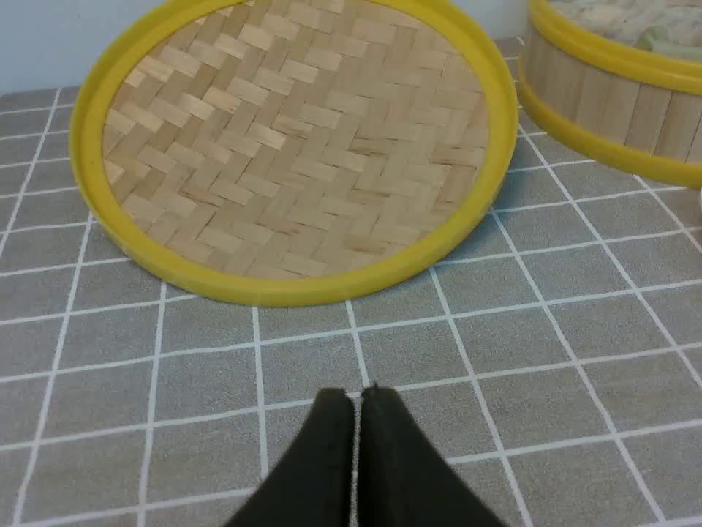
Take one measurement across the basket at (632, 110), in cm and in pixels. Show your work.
Physical span ≈ 7.1 cm
Edges: (641, 176), (674, 58)
Apparent span = √((674 − 641)² + (176 − 58)²) = 123 px
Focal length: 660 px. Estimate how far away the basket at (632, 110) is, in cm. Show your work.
Depth = focal length × physical span ÷ apparent span = 660 × 7.1 ÷ 123 = 38.1 cm
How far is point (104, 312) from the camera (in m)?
0.339
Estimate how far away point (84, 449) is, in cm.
27.7
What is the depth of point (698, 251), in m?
0.354
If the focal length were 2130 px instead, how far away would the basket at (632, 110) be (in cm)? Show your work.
Depth = focal length × physical span ÷ apparent span = 2130 × 7.1 ÷ 123 = 123.0 cm
